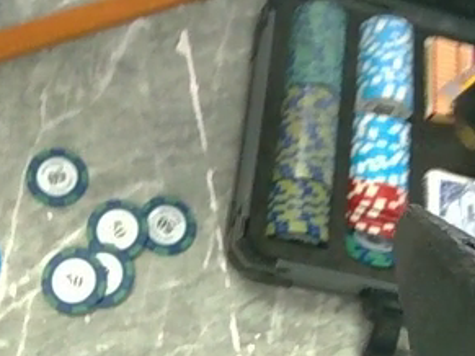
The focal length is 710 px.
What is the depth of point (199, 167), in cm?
49.4
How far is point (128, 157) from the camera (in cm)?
48.5
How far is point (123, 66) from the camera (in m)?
0.514
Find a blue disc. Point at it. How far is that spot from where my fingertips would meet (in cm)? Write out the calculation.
Where the fingertips would meet: pixel (186, 214), depth ≈ 14.9 cm
Blue disc: pixel (75, 275), depth ≈ 43.8 cm
Forward = object depth - fingertip depth = 43.8 - 14.9 = 28.9 cm
Right of the fingertips ≈ -8.1 cm
Down from the fingertips ≈ 7.2 cm
Distance = sqrt(forward^2 + right^2 + down^2) = sqrt(28.9^2 + (-8.1)^2 + 7.2^2) = 30.9 cm
